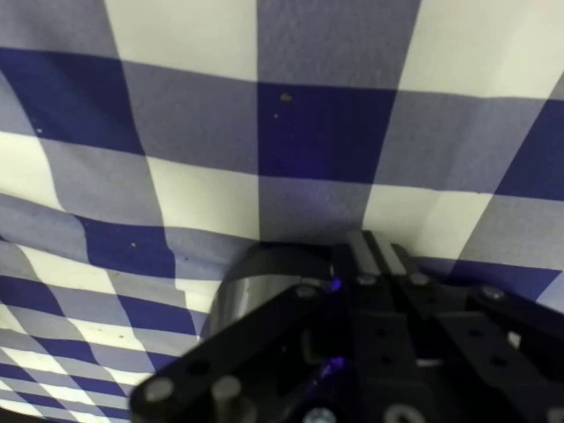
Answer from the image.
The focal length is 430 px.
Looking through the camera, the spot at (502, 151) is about 145 mm away.
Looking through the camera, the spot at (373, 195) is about 167 mm away.
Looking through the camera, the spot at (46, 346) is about 340 mm away.
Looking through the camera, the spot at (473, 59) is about 123 mm away.
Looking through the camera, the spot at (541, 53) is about 120 mm away.
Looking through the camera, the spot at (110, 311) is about 277 mm away.
